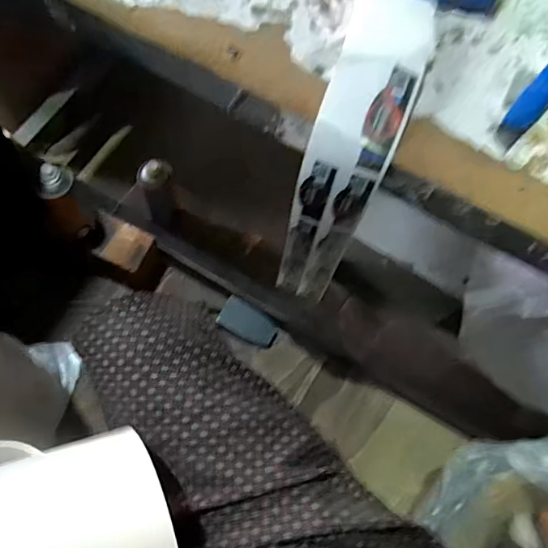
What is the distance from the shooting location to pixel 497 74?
43.9 cm

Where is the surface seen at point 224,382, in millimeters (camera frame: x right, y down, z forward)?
(-47, 101, 413)

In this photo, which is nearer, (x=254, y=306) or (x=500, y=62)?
(x=500, y=62)

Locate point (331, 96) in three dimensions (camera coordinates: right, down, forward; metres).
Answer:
(0.045, -0.143, 0.397)

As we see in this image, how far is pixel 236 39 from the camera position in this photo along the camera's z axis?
42.5 centimetres

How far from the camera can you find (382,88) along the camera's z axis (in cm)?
39.5

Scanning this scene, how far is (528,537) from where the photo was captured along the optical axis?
0.536 metres

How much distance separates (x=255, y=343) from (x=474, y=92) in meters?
0.578

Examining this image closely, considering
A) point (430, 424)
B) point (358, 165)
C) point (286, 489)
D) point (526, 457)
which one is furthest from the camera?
point (430, 424)

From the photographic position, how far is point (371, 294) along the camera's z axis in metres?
0.966

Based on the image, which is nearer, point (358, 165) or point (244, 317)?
point (358, 165)

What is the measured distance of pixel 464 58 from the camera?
1.454 ft

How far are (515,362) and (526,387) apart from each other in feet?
0.177

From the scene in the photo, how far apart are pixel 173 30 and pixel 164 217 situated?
50.8 cm

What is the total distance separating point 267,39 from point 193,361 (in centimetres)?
29.5

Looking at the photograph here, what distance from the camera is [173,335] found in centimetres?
41.4

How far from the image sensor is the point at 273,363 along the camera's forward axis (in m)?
0.876

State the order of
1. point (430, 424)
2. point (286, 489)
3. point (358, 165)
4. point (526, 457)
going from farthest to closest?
point (430, 424) → point (526, 457) → point (358, 165) → point (286, 489)

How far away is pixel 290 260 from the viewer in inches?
23.75

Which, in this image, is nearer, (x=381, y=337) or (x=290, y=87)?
(x=290, y=87)

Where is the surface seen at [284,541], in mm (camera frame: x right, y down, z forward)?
(8, 211, 348)

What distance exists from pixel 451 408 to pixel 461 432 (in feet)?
0.139
